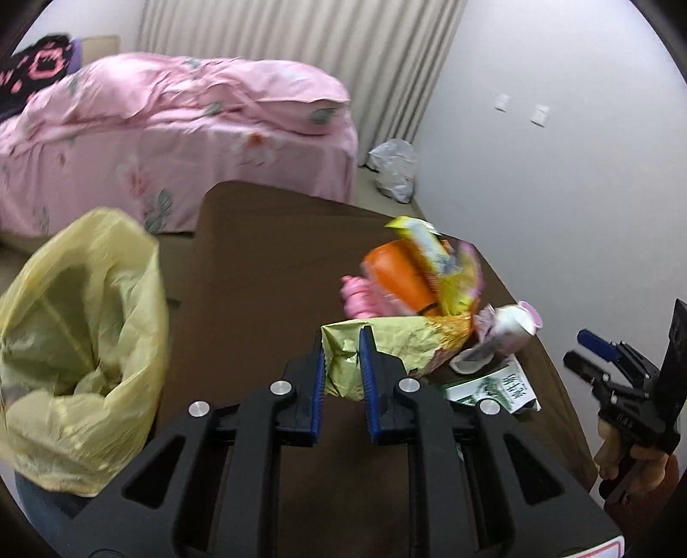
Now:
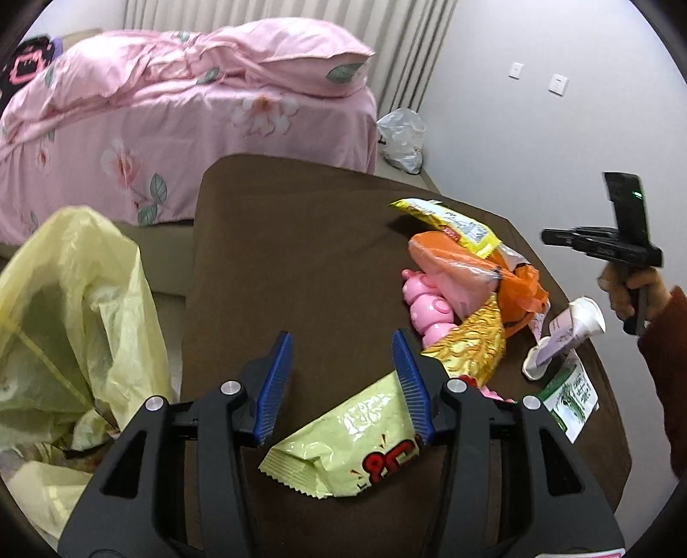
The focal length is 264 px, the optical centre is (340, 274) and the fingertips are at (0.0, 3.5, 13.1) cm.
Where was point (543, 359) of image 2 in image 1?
[475, 357]
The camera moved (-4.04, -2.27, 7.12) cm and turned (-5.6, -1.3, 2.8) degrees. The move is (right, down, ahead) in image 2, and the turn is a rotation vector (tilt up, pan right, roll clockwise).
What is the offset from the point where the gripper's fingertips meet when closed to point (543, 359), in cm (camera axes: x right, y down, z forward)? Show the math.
Same point in image 1: (475, 357)
Lens distortion: too large to triangulate
Estimated depth ~ 17.6 cm
Right of the camera ~ 18.3 cm
Down from the camera ~ 7.7 cm
From the fingertips = (right, down, depth) - fingertips = (18.3, 7.7, 17.6) - (0.0, 3.5, 13.1) = (18.3, 4.2, 4.5) cm
Between the fingers? no
